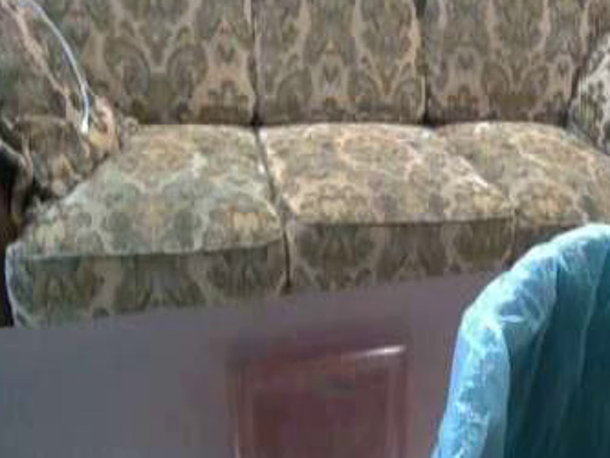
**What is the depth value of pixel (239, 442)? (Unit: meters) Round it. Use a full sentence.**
Pixel (239, 442) lies at roughly 0.7 meters from the camera.

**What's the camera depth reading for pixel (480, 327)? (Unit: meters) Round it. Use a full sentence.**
The distance between the lens and pixel (480, 327) is 0.2 meters.

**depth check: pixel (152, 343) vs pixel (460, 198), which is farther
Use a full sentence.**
Of pixel (152, 343) and pixel (460, 198), the more remote from the camera is pixel (460, 198).

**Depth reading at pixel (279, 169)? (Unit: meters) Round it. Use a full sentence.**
Pixel (279, 169) lies at roughly 1.5 meters from the camera.

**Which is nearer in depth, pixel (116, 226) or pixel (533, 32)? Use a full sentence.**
Between pixel (116, 226) and pixel (533, 32), the one more in the foreground is pixel (116, 226).

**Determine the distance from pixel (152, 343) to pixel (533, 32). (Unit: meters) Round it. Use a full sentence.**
From pixel (152, 343) to pixel (533, 32) it is 1.5 meters.

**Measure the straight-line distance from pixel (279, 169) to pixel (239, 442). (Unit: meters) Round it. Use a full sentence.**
Pixel (279, 169) and pixel (239, 442) sit about 0.9 meters from each other.

